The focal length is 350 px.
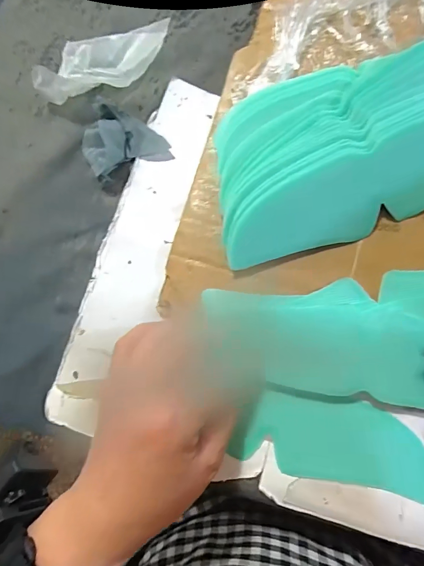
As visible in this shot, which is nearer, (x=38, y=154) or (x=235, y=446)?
(x=235, y=446)

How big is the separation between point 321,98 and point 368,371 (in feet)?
0.665

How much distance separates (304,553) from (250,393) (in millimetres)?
163

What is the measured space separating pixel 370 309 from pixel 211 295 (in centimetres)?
11.7

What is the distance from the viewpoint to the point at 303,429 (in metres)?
0.262

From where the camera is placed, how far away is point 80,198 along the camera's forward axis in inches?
11.80

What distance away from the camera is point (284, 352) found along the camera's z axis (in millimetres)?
266

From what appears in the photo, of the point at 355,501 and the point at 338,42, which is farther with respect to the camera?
the point at 338,42

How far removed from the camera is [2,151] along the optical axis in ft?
1.013

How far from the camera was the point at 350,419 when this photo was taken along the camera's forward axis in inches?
10.31

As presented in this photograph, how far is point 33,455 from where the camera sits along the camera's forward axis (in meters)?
0.245

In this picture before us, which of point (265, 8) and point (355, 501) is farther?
point (265, 8)

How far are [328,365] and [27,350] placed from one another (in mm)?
236

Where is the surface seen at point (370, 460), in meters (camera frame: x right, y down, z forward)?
(0.114, 0.128, 0.255)

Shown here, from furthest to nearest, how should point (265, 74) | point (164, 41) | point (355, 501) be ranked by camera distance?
point (164, 41) > point (265, 74) > point (355, 501)

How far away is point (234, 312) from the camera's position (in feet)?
0.882

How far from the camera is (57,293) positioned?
286 mm

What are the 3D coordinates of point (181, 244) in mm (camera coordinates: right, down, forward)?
(-24, -31, 282)

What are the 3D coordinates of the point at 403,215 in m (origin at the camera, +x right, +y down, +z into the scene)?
(0.148, -0.052, 0.272)

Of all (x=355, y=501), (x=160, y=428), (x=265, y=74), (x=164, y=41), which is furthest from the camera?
(x=164, y=41)

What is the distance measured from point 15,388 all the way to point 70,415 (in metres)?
0.053

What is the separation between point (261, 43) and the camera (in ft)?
0.987

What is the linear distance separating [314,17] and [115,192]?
0.218 m
